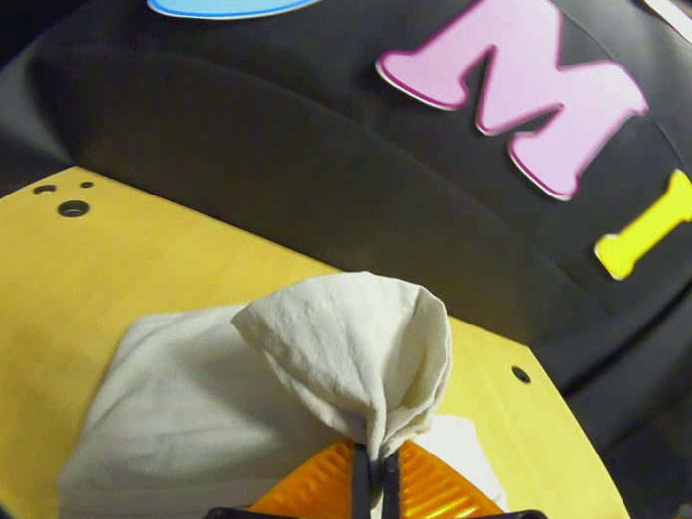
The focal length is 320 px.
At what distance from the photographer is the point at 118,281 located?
28.1cm

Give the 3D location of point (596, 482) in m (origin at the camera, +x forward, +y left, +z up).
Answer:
(0.291, -0.441, -0.442)

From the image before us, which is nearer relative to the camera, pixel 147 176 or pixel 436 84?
pixel 436 84

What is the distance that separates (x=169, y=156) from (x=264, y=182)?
0.146 m

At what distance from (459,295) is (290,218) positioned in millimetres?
317

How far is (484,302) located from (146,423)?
21.38 inches

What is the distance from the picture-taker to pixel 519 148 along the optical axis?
0.324 metres

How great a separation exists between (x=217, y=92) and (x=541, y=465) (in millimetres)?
699

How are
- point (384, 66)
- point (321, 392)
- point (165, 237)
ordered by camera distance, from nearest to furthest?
point (321, 392), point (384, 66), point (165, 237)

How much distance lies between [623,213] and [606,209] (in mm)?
49

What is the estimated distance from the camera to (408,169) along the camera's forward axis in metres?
0.362

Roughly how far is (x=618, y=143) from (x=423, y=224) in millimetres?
320

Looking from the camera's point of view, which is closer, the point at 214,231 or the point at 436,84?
the point at 436,84

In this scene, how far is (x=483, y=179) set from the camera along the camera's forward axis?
1.186 feet

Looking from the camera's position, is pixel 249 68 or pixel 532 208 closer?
pixel 249 68

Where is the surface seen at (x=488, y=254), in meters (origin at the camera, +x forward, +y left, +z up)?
(0.451, -0.217, 0.013)

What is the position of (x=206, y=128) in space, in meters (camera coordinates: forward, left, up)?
(0.329, 0.171, 0.182)

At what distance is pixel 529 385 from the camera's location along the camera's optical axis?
49.5cm

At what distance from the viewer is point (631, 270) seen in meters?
0.450

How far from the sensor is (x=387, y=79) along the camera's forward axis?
28.3 cm

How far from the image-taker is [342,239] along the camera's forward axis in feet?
1.494

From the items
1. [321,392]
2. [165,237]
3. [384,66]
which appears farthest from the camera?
[165,237]

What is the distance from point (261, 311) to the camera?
120 millimetres
